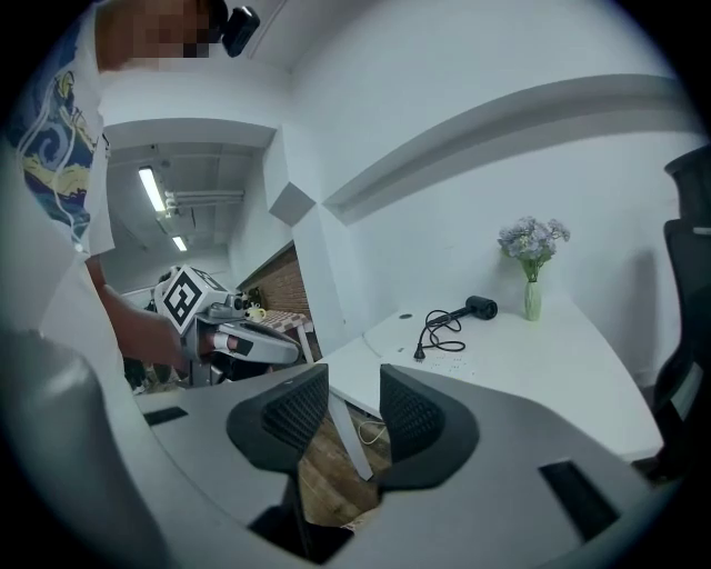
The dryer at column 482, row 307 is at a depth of 52cm.
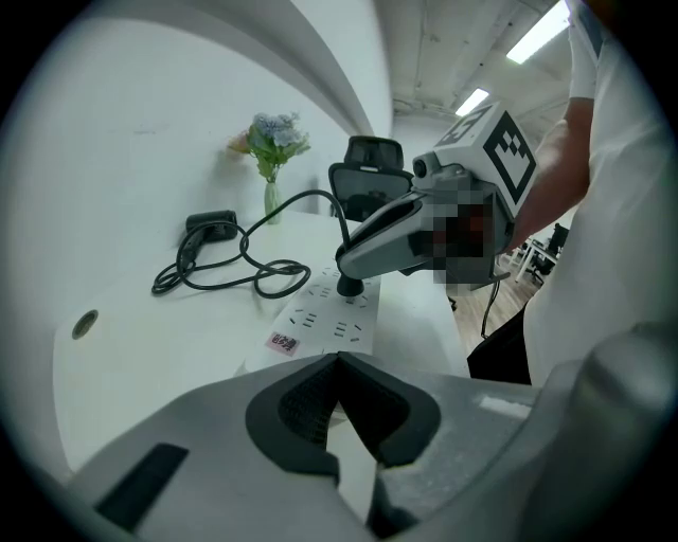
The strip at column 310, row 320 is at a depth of 14cm.
